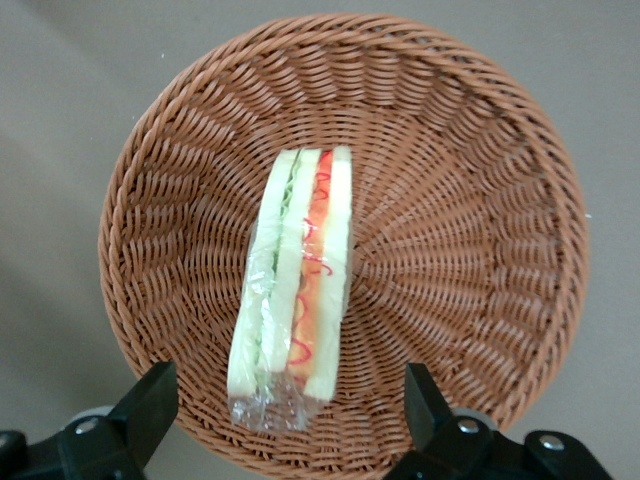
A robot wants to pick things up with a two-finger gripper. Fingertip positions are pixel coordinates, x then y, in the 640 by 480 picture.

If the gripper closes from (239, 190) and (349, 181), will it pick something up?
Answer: No

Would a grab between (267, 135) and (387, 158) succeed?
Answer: No

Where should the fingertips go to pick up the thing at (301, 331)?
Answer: [[208, 316], [375, 303]]

